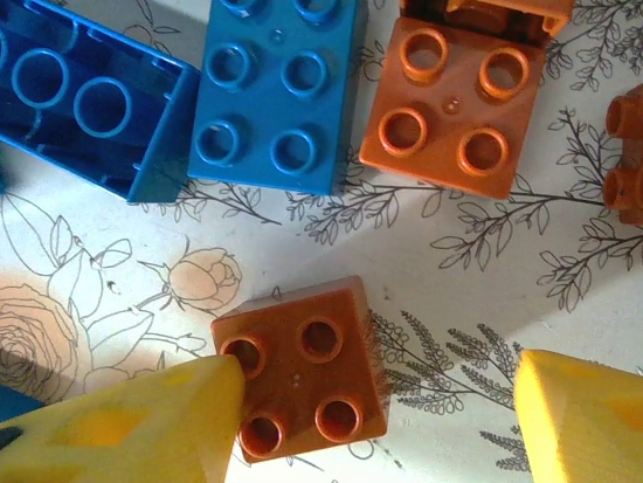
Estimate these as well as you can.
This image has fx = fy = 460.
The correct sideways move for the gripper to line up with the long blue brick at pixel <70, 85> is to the left.
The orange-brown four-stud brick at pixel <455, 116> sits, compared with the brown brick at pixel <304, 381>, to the right in the photo.
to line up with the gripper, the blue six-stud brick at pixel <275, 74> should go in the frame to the right.
